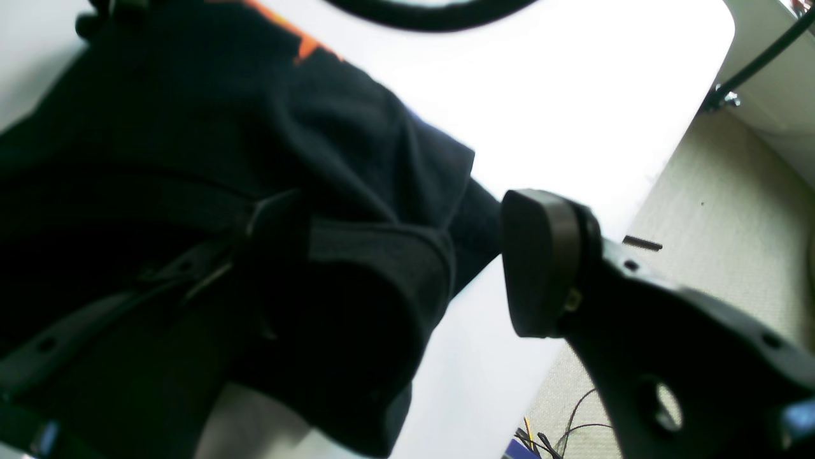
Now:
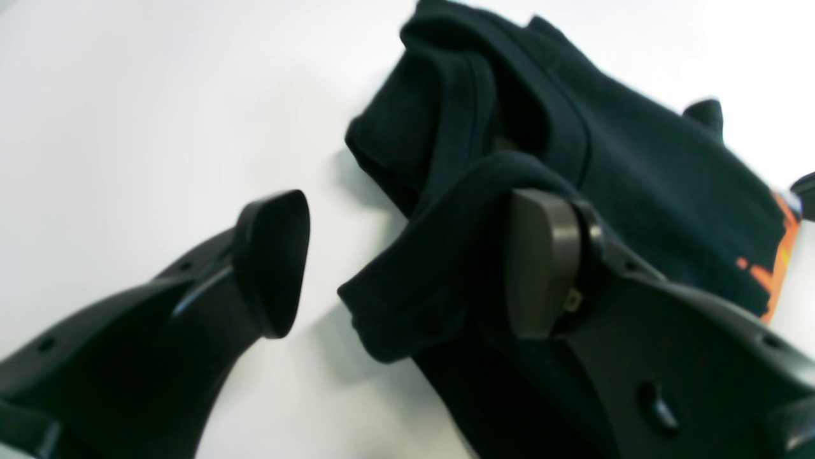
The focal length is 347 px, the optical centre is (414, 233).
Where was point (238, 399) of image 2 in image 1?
out of view
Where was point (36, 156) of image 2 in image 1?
out of view
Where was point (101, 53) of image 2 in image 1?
out of view
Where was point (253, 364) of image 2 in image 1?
out of view
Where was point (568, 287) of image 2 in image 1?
on the gripper
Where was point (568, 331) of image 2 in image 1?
on the gripper
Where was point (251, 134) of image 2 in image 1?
out of view
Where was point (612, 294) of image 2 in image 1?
on the gripper
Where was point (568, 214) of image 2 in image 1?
on the gripper
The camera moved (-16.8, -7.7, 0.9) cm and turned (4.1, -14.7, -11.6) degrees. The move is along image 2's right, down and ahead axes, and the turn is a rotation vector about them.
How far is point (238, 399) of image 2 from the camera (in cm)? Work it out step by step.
In image 1: out of view, so can't triangulate
Estimated depth ≈ 18.3 cm
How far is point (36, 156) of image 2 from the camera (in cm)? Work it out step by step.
In image 1: out of view, so can't triangulate
Estimated depth ≈ 24.0 cm
